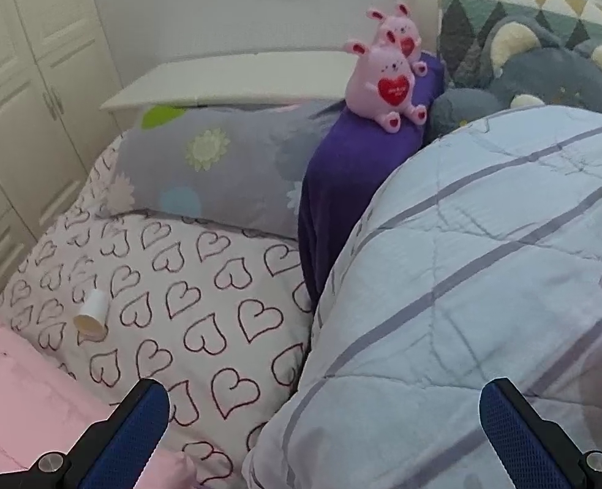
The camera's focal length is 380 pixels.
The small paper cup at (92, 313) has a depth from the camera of 69 centimetres.
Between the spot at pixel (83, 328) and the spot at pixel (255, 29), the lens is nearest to the spot at pixel (83, 328).
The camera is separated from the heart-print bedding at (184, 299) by 73 centimetres.
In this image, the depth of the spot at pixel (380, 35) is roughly 51 centimetres.
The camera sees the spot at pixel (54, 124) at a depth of 129 centimetres.
